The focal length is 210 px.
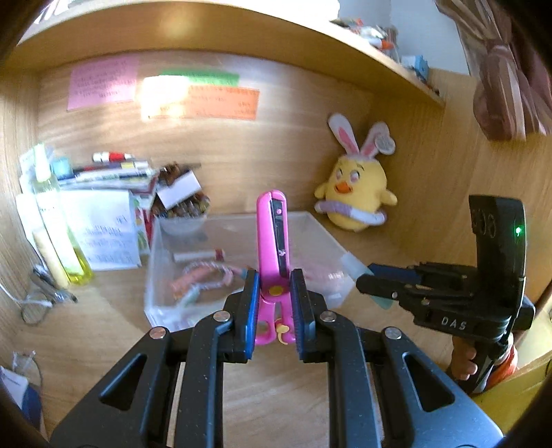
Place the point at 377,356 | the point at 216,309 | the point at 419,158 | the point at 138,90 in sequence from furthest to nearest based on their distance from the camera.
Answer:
the point at 419,158 → the point at 138,90 → the point at 216,309 → the point at 377,356

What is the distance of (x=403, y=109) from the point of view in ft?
1.26

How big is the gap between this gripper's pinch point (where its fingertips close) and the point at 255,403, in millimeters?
151

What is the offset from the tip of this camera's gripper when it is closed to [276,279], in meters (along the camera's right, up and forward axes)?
(0.000, 0.003, -0.012)

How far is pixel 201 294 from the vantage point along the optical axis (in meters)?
0.27

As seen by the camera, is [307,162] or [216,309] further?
[307,162]

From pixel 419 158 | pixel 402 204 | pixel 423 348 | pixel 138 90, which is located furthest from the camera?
pixel 402 204

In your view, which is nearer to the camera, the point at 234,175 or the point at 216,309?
the point at 216,309

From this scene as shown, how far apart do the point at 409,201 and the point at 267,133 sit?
35.5cm

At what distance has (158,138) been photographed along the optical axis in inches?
12.69

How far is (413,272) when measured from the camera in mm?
172

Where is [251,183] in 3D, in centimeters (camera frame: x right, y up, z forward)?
(-5.4, 8.9, 46.0)

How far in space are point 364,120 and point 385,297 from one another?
0.50 metres

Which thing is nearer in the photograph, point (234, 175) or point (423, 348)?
point (423, 348)

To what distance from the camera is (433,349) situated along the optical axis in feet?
0.71

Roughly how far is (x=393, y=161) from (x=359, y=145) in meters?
0.11

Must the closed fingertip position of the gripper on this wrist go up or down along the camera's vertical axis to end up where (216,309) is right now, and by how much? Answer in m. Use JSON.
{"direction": "down", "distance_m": 0.045}

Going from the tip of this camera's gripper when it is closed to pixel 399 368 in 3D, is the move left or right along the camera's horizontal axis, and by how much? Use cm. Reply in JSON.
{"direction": "right", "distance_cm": 3.9}

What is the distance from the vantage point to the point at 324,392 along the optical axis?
17.5 centimetres

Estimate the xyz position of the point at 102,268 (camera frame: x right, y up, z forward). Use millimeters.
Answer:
(-280, -72, 253)

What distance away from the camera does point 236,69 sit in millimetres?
310

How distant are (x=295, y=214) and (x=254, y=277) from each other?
0.854ft

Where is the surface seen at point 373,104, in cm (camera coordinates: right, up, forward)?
(25.9, 32.0, 45.9)

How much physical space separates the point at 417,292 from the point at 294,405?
165mm

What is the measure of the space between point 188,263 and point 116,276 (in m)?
0.13

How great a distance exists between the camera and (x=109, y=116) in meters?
0.25

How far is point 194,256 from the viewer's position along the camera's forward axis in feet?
1.02
